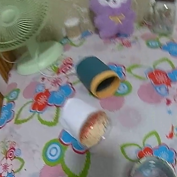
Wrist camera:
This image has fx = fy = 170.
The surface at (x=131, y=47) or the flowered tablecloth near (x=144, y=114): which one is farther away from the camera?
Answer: That would be the surface at (x=131, y=47).
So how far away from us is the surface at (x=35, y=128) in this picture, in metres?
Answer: The depth is 0.369 m.
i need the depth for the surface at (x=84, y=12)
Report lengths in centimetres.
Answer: 60.1 cm or so.
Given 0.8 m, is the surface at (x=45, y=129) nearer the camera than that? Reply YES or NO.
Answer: YES
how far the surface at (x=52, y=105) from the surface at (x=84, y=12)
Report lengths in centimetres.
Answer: It comes to 38.1 cm.
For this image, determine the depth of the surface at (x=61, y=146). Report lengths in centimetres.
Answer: 32.1 cm or so.
